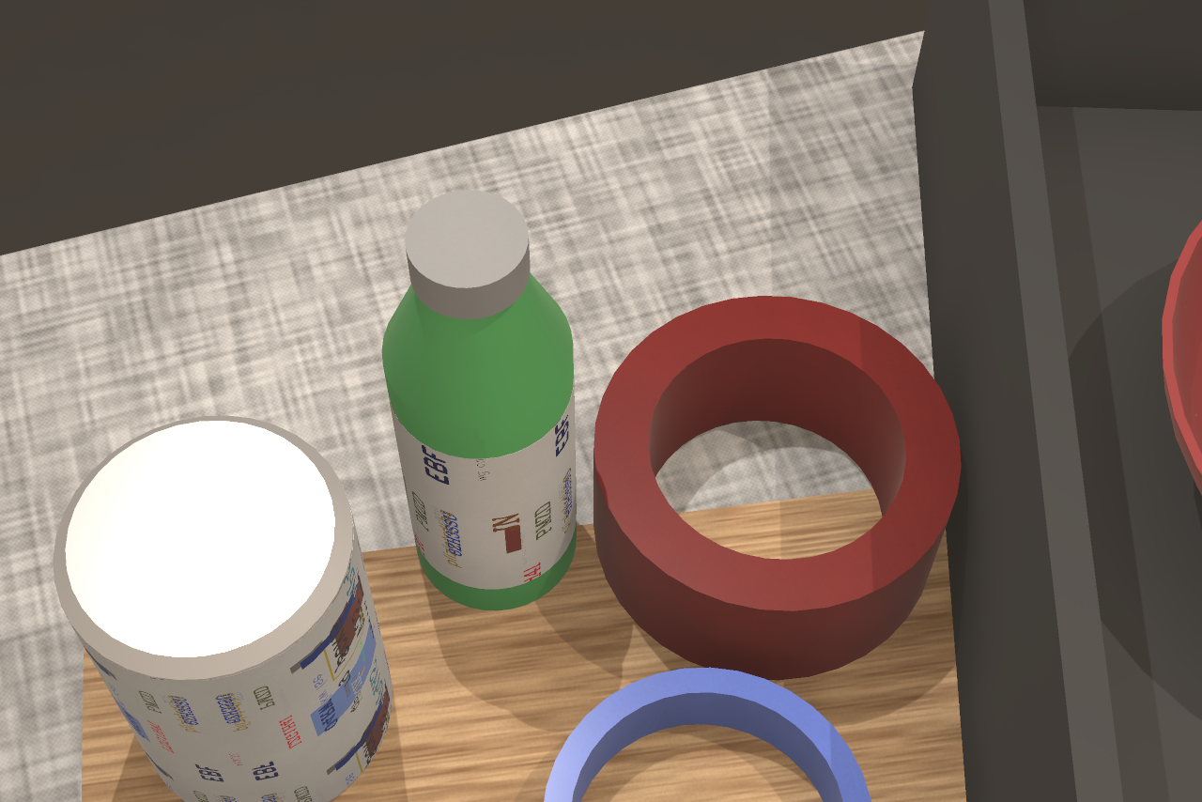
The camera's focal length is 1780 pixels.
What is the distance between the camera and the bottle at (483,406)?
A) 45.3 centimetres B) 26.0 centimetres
A) 45.3 centimetres

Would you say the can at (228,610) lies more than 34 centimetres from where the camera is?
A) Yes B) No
A) Yes

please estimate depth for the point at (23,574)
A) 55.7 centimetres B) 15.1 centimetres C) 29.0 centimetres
A) 55.7 centimetres

